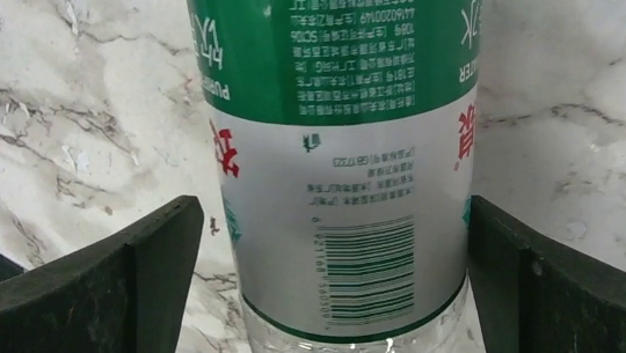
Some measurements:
Assess if the point at x=104, y=226 is at a larger distance from the camera than the green-label bottle at x=330, y=36. True or false?
True.

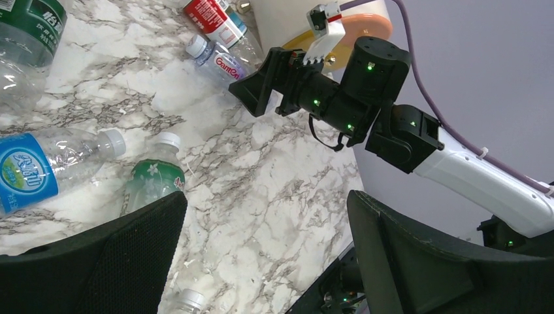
Assess if the point at x=380, y=40 is at a larger distance from the camera than the blue label at x=26, y=171. True or false?
True.

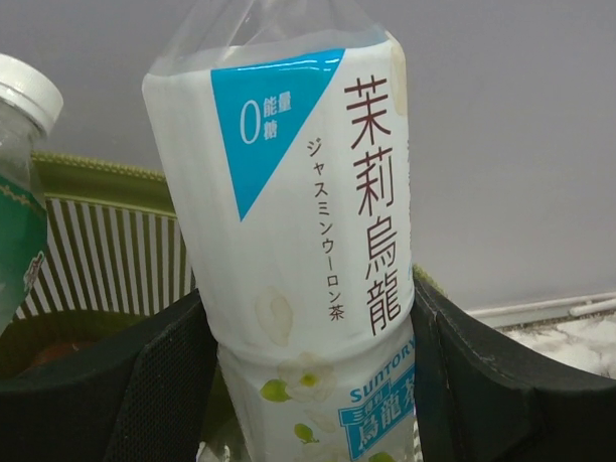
Assess if the white bottle at x=287, y=189 is at a larger distance from the camera than the point at x=59, y=198. True or false?
False.

